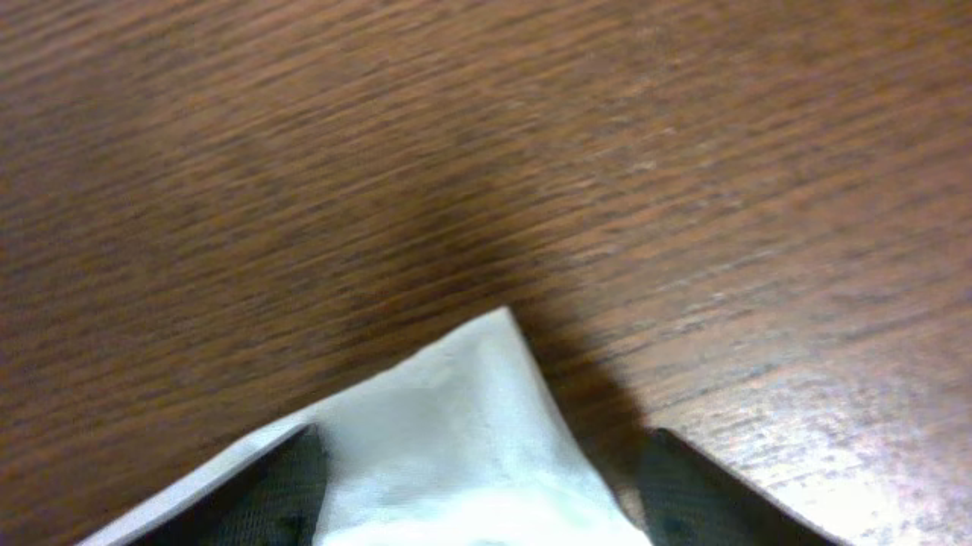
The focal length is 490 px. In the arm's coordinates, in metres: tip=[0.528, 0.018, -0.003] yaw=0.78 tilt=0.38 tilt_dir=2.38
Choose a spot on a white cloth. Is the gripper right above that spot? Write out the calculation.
White cloth: pixel (460, 470)
Spot straight below the gripper: (480, 447)
Gap right in the image ≈ -0.004 m
Gap up in the image ≈ -0.006 m
Image right, in the arm's axes = (cos(yaw), sin(yaw)) = (cos(0.78), sin(0.78)) = (0.711, 0.703)
Image up, in the arm's axes = (-sin(yaw), cos(yaw)) = (-0.703, 0.711)
Move = gap right × image right + gap up × image up = -0.004 × (0.711, 0.703) + (-0.006) × (-0.703, 0.711) = (0.001, -0.007) m
New position = tip + move = (0.528, 0.018) + (0.001, -0.007) = (0.529, 0.011) m
Distance to move = √(0.001² + (-0.007)²) = 0.007 m
Lined up (within 0.02 m)? 0.007 < 0.02, so yes
